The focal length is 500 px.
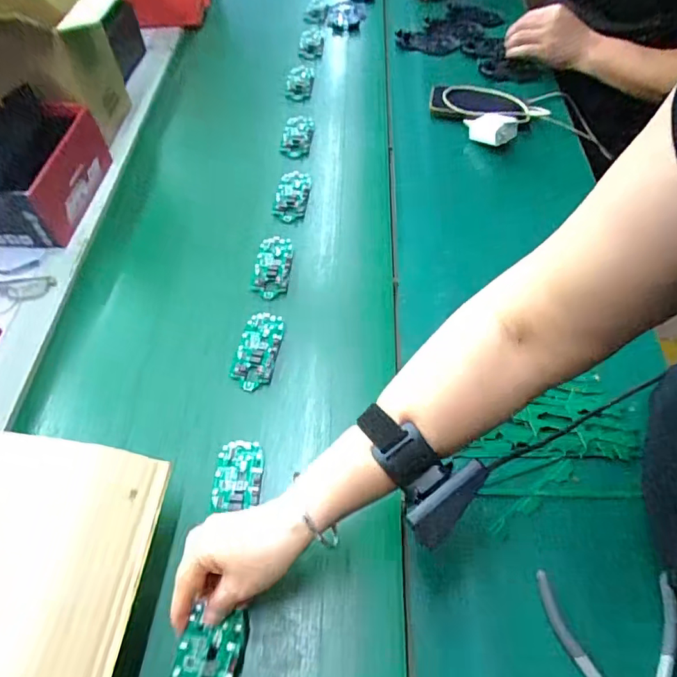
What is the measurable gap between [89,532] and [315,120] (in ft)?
2.146

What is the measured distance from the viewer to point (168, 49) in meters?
0.847

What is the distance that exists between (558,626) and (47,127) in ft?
2.615

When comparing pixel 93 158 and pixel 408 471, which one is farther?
pixel 93 158

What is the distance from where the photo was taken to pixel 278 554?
0.355 meters

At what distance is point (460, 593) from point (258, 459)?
218 mm

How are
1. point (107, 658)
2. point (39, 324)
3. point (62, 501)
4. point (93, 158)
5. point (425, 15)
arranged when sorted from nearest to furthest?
point (107, 658)
point (62, 501)
point (39, 324)
point (93, 158)
point (425, 15)

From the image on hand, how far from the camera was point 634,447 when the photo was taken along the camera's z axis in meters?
0.498

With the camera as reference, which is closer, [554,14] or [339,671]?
[339,671]

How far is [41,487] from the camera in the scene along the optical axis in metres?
0.393

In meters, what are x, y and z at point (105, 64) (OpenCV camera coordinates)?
(-0.316, -0.370, 0.681)

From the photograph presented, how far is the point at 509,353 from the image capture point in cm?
33.3

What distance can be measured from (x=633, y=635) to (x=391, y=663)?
0.674 ft

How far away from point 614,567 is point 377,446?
0.262m

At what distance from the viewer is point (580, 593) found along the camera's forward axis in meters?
0.428

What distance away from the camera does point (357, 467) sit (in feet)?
1.151

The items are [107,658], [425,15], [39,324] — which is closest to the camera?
[107,658]

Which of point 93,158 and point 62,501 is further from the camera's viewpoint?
point 93,158

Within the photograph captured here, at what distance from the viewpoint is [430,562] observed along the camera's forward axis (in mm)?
451

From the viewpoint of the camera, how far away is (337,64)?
2.902ft

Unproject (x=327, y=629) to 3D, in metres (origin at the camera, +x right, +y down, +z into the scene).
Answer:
(-0.010, 0.271, 0.468)

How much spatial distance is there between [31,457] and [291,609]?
0.264m

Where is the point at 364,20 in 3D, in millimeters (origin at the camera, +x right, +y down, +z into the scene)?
(51, -620, 982)
